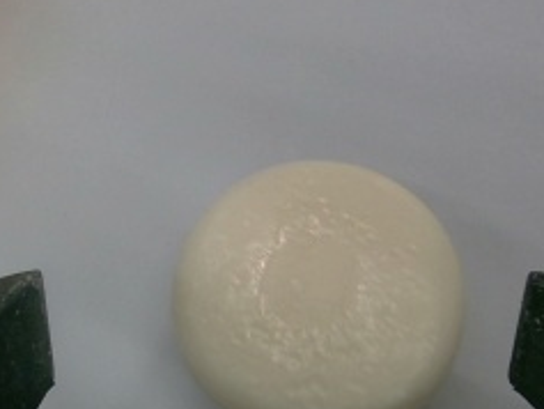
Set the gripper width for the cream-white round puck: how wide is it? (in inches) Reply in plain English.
I'd put it at 2.4 inches.

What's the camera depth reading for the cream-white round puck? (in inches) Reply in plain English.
Close to 4.0 inches.

